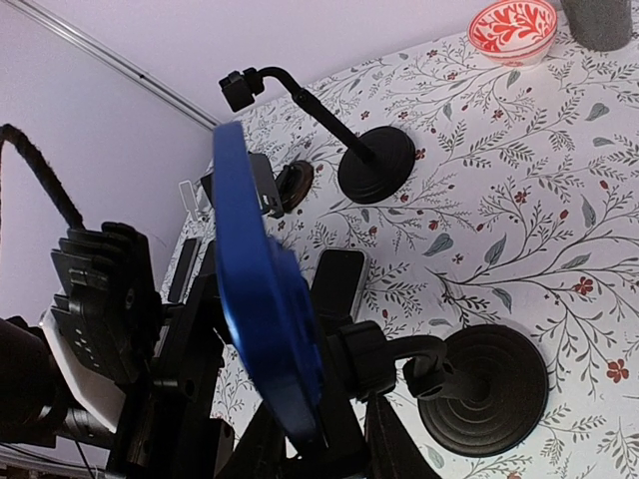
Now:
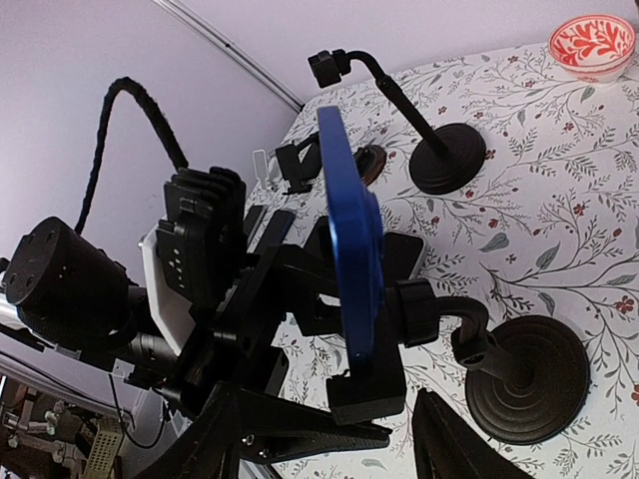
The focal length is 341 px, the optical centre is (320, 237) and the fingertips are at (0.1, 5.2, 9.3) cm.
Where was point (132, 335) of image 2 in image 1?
[64, 413]
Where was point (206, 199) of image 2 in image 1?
[98, 266]
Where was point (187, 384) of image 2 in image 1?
[130, 466]
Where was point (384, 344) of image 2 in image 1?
[334, 412]
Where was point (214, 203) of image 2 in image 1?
[108, 270]
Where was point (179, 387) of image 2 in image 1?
[122, 472]
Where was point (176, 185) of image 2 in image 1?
[63, 252]
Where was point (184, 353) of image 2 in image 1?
[120, 429]
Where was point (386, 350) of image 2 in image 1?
[338, 420]
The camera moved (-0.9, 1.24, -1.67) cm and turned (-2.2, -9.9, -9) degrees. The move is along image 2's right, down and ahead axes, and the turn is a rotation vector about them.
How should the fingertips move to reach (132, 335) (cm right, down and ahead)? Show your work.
Match in image 1: (64, 413)
Lens distortion: too large to triangulate
Depth by eye ≈ 17.8 cm
Right of the camera ≈ -11.4 cm
Down from the camera ≈ 5.9 cm
Offset = (right, down, depth) - fingertips = (-11.4, 5.9, 17.8) - (0.1, 5.2, 9.3) = (-11.5, 0.7, 8.5) cm
If I closed now, would that point be between the fingertips? no
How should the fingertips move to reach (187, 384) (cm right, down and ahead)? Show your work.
Match in image 1: (130, 466)
Lens distortion: too large to triangulate
Depth by eye ≈ 13.6 cm
Right of the camera ≈ -6.0 cm
Down from the camera ≈ 6.6 cm
Offset = (right, down, depth) - fingertips = (-6.0, 6.6, 13.6) - (0.1, 5.2, 9.3) = (-6.1, 1.4, 4.3) cm
If I closed now, would that point be between the fingertips? no
